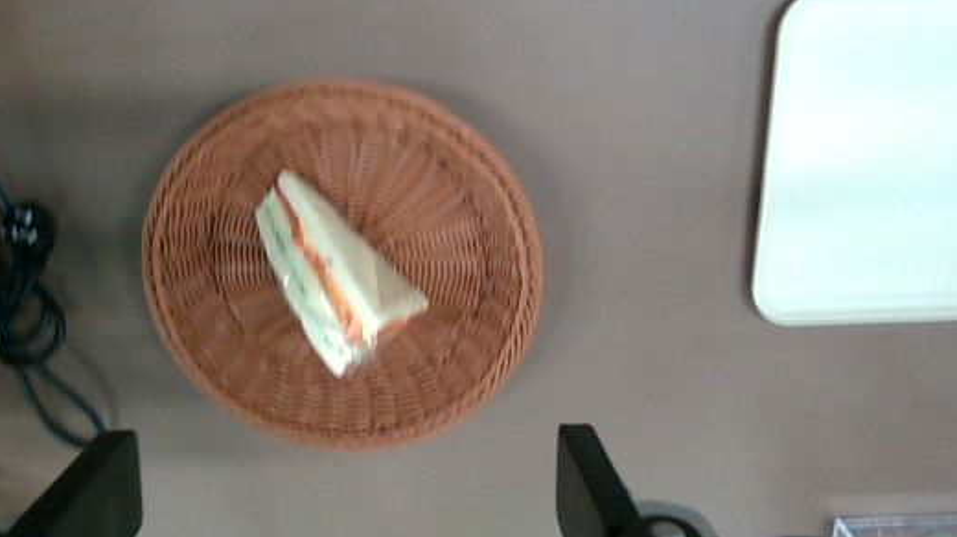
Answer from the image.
Distance of the sandwich from the lens, in cm?

47.3

How wide is the basket from the gripper's point of view, in cm?

29.0

Let me know the depth of the tray. Use cm.

54.3

what depth is the basket at
Use cm.

56.5

